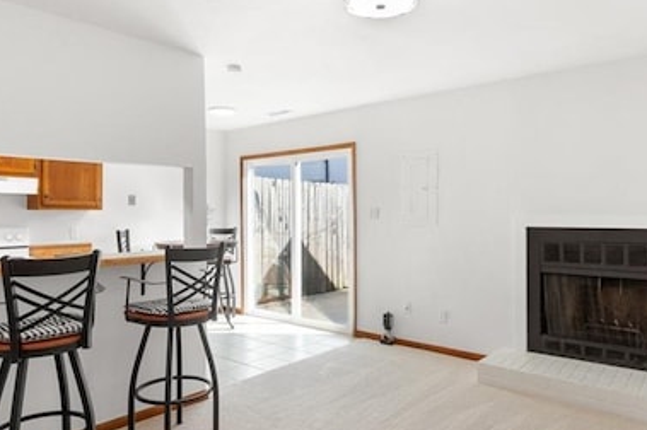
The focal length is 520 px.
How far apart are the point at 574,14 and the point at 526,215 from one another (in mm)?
1784

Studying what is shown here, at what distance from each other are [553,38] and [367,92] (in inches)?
72.1

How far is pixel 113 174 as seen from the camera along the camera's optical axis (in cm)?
586

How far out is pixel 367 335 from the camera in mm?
5479

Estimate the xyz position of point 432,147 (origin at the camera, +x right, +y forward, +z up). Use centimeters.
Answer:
(104, 495, 64)

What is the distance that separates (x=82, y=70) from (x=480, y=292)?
11.8 ft

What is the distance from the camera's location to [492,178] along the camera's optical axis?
4560 millimetres

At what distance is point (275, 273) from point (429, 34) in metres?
4.02

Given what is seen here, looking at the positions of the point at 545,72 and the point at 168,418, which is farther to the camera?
the point at 545,72

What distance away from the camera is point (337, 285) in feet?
19.8

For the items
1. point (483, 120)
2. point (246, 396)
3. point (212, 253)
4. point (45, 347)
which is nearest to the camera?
point (45, 347)

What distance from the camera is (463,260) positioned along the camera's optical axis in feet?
15.6

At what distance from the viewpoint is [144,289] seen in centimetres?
343

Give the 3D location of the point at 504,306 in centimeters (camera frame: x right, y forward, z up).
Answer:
(156, 448, -79)

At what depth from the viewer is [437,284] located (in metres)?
4.93

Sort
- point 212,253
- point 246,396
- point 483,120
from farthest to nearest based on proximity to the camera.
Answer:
point 483,120 > point 246,396 > point 212,253

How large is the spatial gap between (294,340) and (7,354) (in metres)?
3.45

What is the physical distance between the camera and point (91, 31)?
10.2 ft

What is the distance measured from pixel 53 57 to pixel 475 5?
2390 millimetres

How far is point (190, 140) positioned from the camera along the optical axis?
3.62m

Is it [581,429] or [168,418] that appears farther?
[581,429]

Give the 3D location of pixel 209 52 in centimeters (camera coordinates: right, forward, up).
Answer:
(-80, 361, 114)
